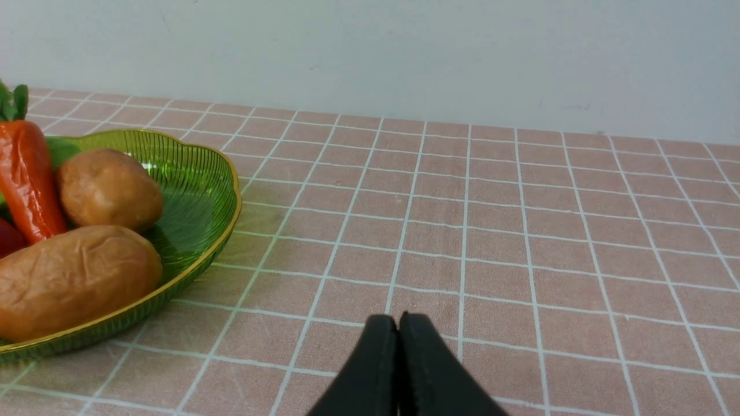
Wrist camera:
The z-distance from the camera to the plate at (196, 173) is 42.2 centimeters.
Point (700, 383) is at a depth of 29.9 centimeters.
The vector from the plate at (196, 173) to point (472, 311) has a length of 24.4 centimeters.
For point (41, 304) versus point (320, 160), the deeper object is point (320, 160).
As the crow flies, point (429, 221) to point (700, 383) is 20.8 centimeters.
